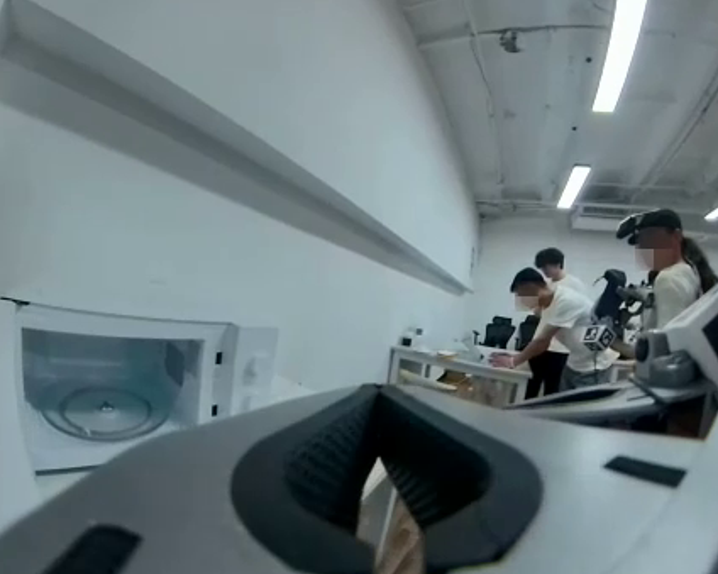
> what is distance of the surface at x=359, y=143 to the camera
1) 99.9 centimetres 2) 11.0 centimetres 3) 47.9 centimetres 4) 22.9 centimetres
1) 99.9 centimetres
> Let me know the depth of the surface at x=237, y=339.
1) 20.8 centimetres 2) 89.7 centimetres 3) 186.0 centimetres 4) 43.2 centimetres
4) 43.2 centimetres
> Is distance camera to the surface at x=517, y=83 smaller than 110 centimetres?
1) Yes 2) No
2) No
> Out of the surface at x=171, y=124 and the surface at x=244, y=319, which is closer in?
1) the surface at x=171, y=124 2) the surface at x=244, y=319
1) the surface at x=171, y=124
